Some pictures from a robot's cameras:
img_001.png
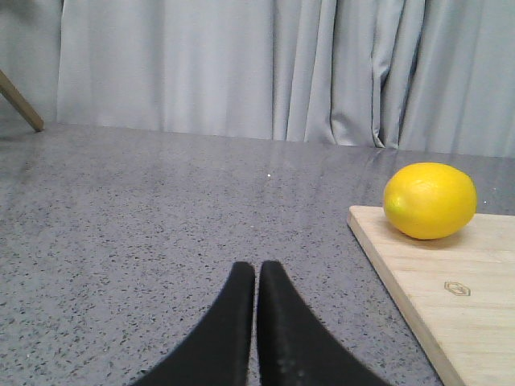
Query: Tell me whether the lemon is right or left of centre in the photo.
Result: right
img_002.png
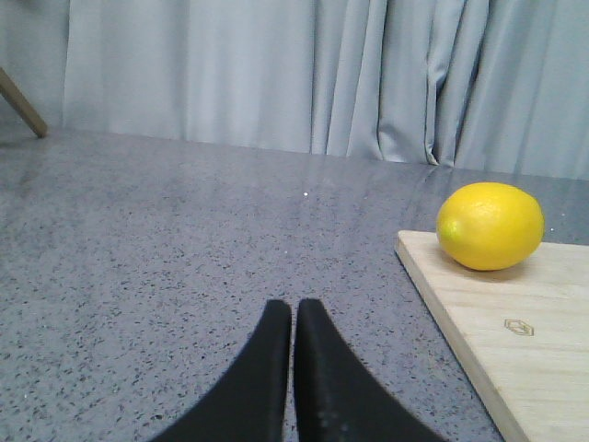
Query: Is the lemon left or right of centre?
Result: right
